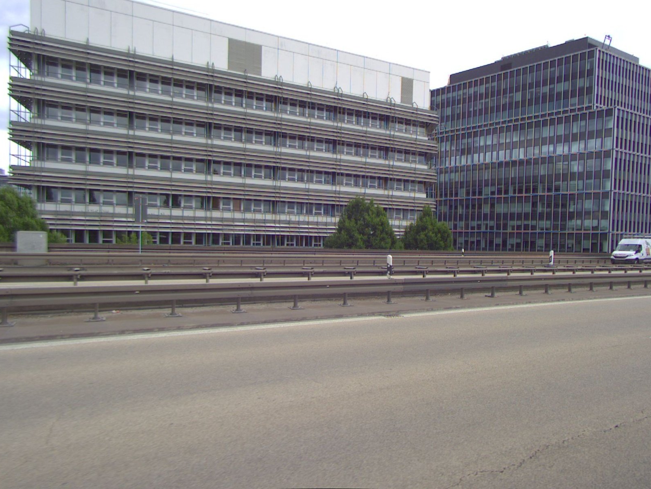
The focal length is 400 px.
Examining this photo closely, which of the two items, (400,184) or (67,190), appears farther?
(400,184)

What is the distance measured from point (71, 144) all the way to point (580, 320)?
4949cm

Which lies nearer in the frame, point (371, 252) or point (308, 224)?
point (371, 252)

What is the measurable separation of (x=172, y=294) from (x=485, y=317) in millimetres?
6493

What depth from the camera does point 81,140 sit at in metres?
42.9

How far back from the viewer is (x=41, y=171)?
4127 cm

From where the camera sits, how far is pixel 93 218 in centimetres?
4332

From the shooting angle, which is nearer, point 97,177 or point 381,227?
point 381,227

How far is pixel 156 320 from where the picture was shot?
7.41 m

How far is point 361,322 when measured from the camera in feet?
25.8

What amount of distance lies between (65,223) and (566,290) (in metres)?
45.6

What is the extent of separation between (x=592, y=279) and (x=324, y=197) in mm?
40189

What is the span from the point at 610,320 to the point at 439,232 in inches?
1323

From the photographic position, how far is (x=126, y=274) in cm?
904

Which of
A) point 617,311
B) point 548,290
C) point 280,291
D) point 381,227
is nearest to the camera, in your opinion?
point 280,291

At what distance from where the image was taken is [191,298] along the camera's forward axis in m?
8.88

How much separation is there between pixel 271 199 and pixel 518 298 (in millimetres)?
43547

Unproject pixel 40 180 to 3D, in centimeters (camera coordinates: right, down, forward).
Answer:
(-2908, -626, 4130)

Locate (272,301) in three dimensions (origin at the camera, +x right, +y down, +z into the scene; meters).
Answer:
(-1.26, 1.30, 9.62)

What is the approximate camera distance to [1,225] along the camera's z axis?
25.5m

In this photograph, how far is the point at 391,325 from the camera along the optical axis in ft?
25.2

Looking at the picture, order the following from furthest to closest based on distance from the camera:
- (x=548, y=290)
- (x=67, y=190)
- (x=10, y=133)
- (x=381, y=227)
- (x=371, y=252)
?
(x=67, y=190) → (x=10, y=133) → (x=381, y=227) → (x=371, y=252) → (x=548, y=290)

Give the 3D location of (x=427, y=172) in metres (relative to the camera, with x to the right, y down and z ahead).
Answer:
(15.49, -10.55, 61.03)
